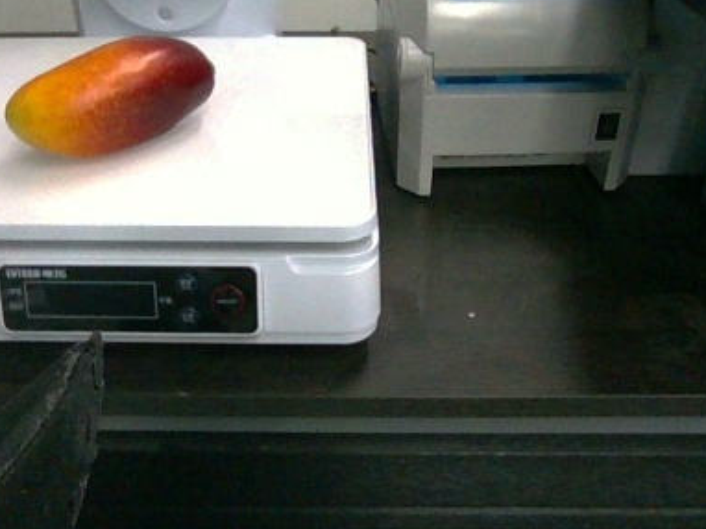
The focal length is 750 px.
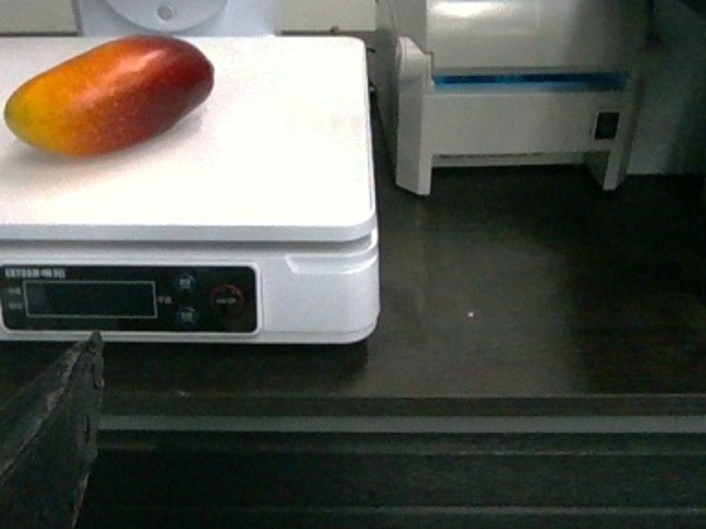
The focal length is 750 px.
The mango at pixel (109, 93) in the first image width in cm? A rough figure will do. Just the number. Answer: 6
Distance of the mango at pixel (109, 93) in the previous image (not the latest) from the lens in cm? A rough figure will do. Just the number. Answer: 40
